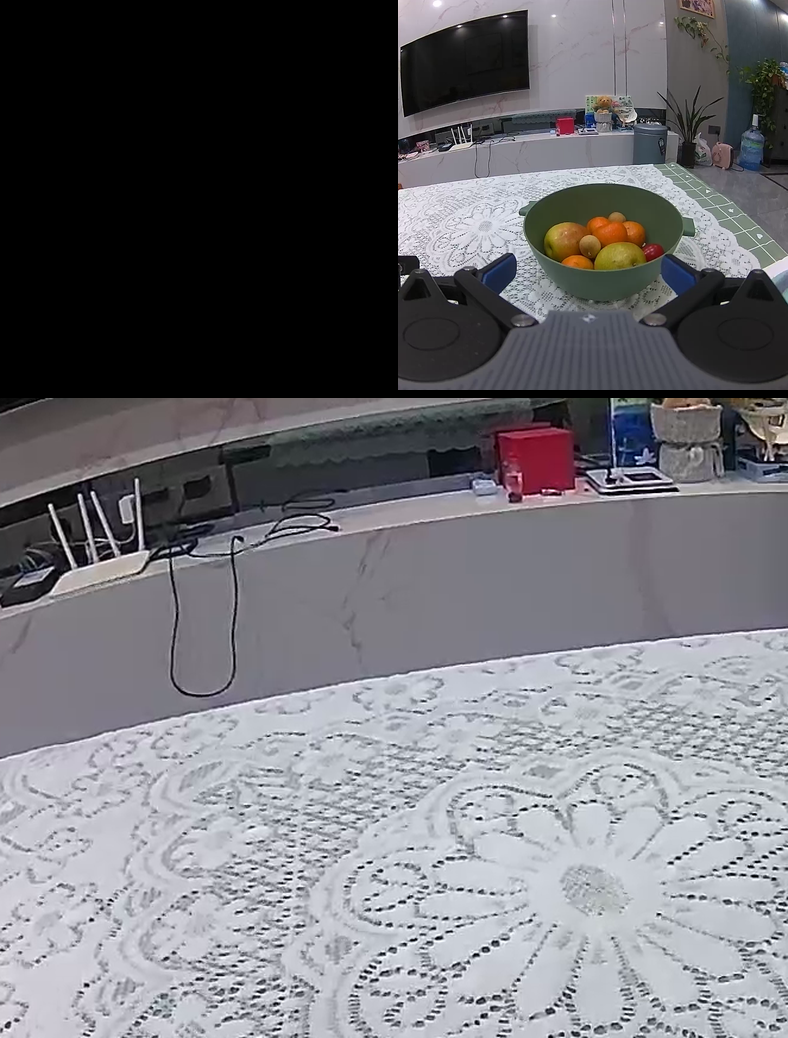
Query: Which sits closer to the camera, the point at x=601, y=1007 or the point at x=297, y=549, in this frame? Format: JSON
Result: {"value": "point at x=601, y=1007"}
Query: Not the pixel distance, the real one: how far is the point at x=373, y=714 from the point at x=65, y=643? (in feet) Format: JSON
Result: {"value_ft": 4.2}
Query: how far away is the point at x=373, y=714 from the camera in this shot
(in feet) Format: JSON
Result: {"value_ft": 1.9}
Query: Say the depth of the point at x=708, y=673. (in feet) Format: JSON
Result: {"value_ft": 1.8}
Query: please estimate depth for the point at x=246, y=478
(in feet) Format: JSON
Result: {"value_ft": 6.1}
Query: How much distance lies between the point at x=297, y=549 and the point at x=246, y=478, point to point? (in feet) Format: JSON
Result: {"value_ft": 1.1}
